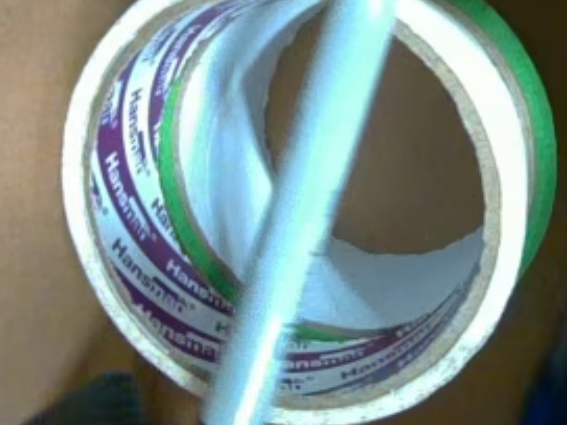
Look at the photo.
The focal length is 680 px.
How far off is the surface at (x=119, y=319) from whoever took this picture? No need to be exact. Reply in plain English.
The z-distance from the camera to the surface at (x=119, y=319) is 142 millimetres.
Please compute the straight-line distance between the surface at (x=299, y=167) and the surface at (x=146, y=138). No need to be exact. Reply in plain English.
The Euclidean distance from the surface at (x=299, y=167) to the surface at (x=146, y=138) measures 50 millimetres.
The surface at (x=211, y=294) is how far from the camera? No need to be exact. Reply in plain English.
The depth of the surface at (x=211, y=294) is 157 millimetres.
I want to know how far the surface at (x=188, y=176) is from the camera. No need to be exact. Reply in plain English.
Seen from the camera, the surface at (x=188, y=176) lies at a depth of 162 millimetres.
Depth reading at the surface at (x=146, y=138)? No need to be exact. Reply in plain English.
The surface at (x=146, y=138) appears at a camera distance of 148 millimetres.
